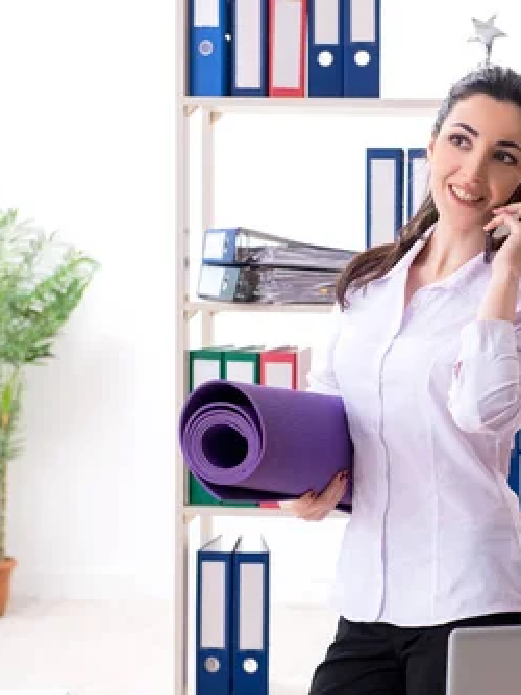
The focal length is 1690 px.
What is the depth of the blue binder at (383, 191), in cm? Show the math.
Endpoints: (384, 148), (384, 243)
Actual span ≈ 21.3 cm
Span in the image = 243 − 148 = 95 px
Depth = focal length × actual span / span in the image = 1690 × 21.3 / 95 = 378.9 cm
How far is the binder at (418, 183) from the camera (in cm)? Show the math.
Endpoints: (414, 147), (414, 217)
Actual span ≈ 15.4 cm
Span in the image = 217 − 147 = 70 px
Depth = focal length × actual span / span in the image = 1690 × 15.4 / 70 = 371.8 cm
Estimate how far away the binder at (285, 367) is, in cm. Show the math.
Endpoints: (259, 367), (310, 367)
Actual span ≈ 11.6 cm
Span in the image = 310 − 259 = 51 px
Depth = focal length × actual span / span in the image = 1690 × 11.6 / 51 = 384.4 cm
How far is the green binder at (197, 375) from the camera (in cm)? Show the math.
Endpoints: (207, 347), (204, 506)
Actual span ≈ 36.2 cm
Span in the image = √((207 − 204)² + (506 − 347)²) = 159 px
Depth = focal length × actual span / span in the image = 1690 × 36.2 / 159 = 384.8 cm
